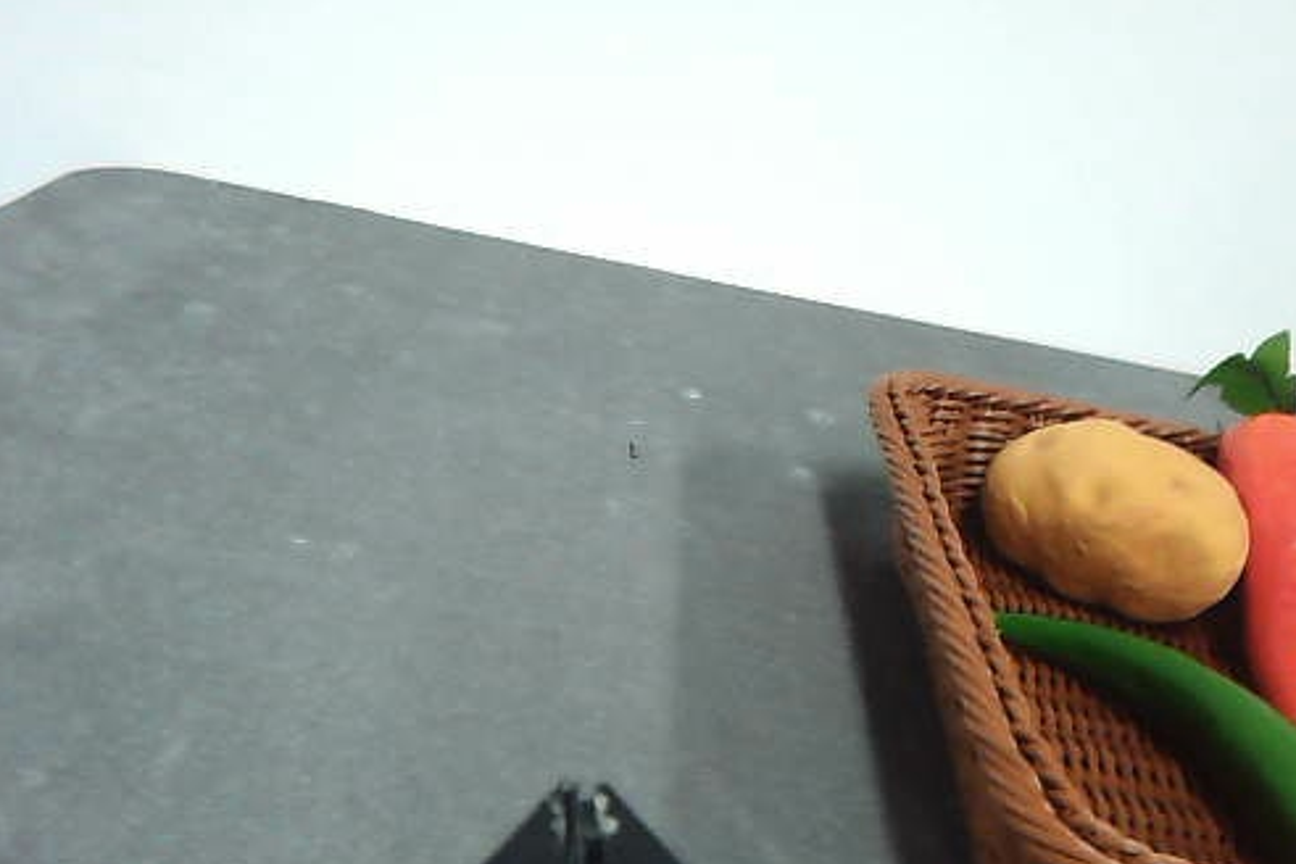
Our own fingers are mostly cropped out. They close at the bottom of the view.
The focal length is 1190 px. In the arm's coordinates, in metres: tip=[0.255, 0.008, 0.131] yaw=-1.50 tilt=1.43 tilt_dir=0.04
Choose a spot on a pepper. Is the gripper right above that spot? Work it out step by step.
Pepper: at (1220, 746)
Going straight down, the gripper lands: below the picture
Error right in the picture ≈ 0.202 m
Error up in the picture ≈ 0.173 m
Picture right, in the arm's axes = (cos(yaw), sin(yaw)) = (cos(-1.50), sin(-1.50)) = (0.071, -0.997)
Picture up, in the arm's axes = (-sin(yaw), cos(yaw)) = (0.997, 0.071)
Move = error right × picture right + error up × picture up = 0.202 × (0.071, -0.997) + 0.173 × (0.997, 0.071) = (0.187, -0.189) m
Goal = tip + move = (0.255, 0.008) + (0.187, -0.189) = (0.442, -0.181) m
Distance to move = √(0.187² + (-0.189)²) = 0.266 m
Lined up (within 0.02 m)? 0.266 ≥ 0.02, so no
